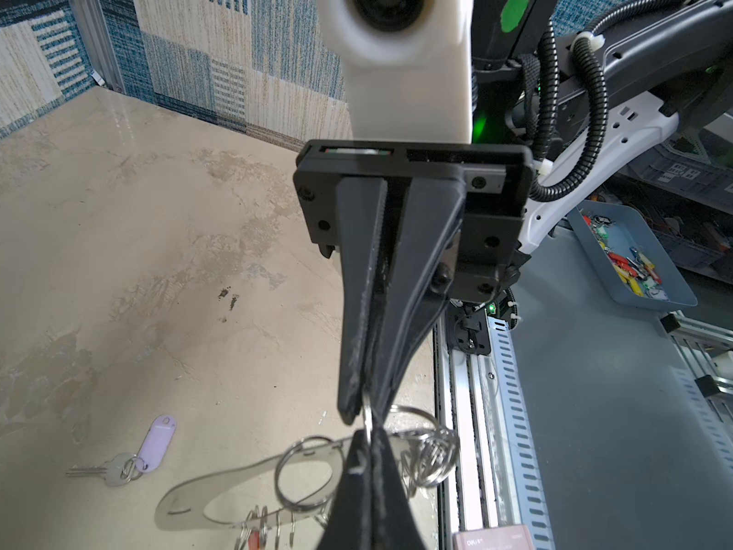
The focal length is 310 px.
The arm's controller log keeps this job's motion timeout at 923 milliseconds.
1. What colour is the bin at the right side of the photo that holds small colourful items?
Blue-grey
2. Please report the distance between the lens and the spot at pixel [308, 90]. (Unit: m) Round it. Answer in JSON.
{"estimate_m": 0.60}
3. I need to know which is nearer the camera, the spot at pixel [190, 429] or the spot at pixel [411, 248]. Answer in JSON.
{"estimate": "spot at pixel [411, 248]"}
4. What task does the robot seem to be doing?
It seems to be handling keys and metal rings on a holder.
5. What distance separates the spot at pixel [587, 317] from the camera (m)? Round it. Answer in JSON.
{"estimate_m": 0.57}
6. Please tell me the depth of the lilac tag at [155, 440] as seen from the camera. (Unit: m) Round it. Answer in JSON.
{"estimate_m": 0.31}
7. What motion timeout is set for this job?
The motion timeout is set to 923 milliseconds.
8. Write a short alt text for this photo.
Robot gripper holding metal rings above a worn tabletop
